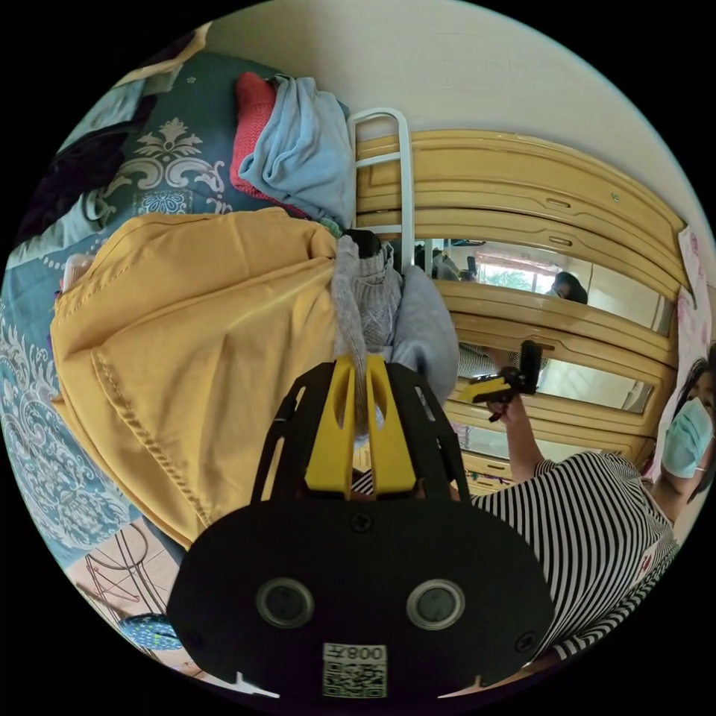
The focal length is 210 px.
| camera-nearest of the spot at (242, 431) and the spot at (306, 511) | spot at (306, 511) |
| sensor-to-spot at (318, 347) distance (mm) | 362 |
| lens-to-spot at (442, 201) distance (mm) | 774 |
